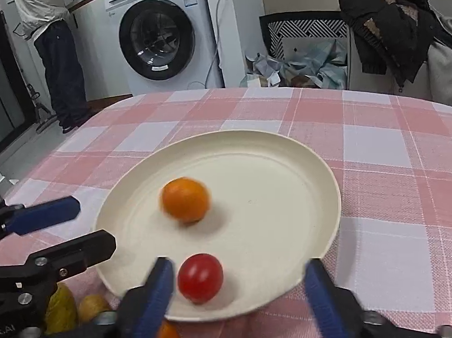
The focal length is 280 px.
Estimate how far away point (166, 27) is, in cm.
137.0
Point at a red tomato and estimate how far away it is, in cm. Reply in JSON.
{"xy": [200, 278], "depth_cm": 15.5}
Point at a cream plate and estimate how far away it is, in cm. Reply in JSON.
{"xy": [274, 213], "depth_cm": 21.5}
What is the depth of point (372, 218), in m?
0.198
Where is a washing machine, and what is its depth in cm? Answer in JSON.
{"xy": [160, 28], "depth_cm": 138.4}
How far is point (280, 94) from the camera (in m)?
0.391
